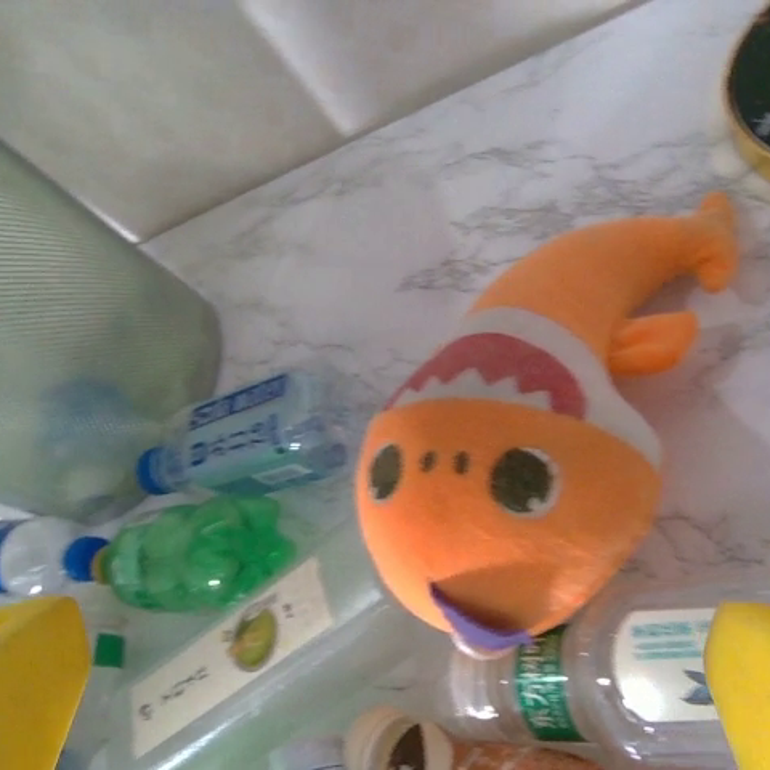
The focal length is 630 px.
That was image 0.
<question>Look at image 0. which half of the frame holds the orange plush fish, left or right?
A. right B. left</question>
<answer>A. right</answer>
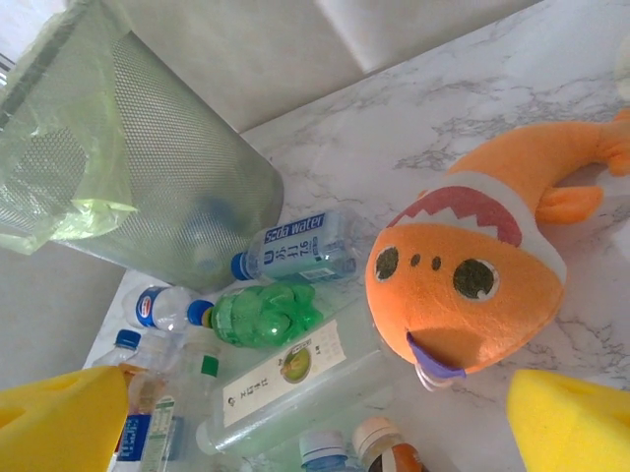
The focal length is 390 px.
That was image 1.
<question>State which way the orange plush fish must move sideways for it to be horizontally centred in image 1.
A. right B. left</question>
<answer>B. left</answer>
